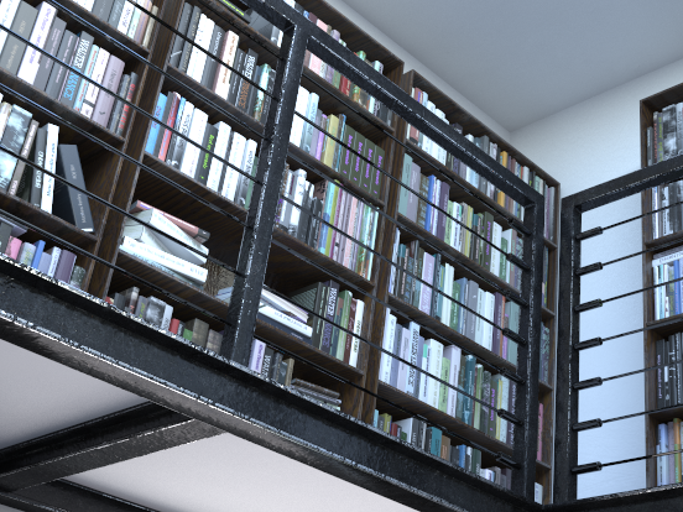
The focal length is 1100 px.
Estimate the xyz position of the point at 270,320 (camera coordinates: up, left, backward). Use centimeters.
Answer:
(-17, 19, -298)

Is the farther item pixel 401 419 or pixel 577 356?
pixel 401 419

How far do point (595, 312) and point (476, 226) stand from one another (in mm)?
532

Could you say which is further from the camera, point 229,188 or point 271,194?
point 229,188

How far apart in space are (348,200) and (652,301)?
3.27 ft

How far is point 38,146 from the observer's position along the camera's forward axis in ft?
8.58

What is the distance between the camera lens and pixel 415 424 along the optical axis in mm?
3265

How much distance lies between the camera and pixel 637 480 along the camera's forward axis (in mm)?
3423

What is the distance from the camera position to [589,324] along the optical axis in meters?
3.84

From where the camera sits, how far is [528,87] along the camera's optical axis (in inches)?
170

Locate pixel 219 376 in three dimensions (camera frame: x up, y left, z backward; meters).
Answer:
(-0.21, 0.21, -1.95)

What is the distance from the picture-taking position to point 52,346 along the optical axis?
1.74m

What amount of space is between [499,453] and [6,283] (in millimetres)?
1209

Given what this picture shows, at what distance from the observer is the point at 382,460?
2180mm

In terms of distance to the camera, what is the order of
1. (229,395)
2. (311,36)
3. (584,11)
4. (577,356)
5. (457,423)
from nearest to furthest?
(229,395), (311,36), (577,356), (457,423), (584,11)

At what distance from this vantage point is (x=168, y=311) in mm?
2753

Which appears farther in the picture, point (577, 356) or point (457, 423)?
point (457, 423)

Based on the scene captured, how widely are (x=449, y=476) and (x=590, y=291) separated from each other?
1762 mm

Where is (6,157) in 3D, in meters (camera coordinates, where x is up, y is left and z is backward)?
(0.22, 0.76, -2.54)

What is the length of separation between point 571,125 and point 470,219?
848mm

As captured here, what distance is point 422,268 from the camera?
3.51 m

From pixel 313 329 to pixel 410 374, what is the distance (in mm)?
384

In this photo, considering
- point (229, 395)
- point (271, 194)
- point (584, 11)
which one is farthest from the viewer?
point (584, 11)
